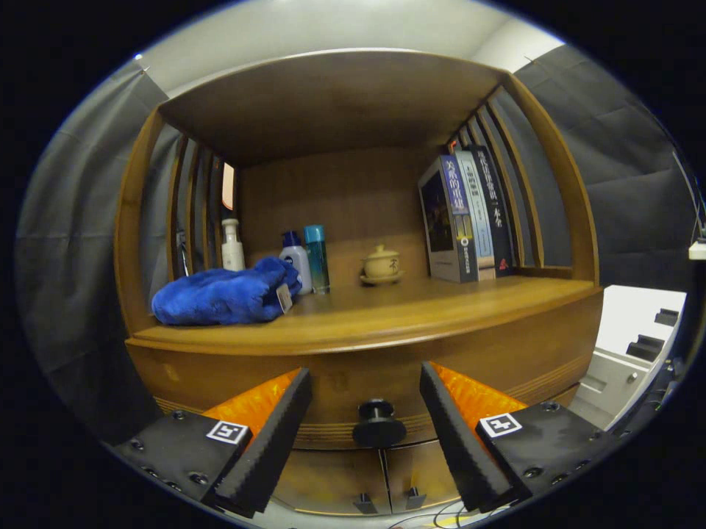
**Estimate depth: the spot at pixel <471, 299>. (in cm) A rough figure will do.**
25 cm.

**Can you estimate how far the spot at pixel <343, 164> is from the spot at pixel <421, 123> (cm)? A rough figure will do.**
23 cm.

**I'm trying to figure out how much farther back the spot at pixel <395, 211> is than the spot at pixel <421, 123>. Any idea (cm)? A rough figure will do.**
13 cm.

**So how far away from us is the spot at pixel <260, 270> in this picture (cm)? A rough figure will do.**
33 cm.

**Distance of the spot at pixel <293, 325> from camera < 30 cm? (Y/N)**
Y.

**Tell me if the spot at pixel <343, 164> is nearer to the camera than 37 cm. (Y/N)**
N.

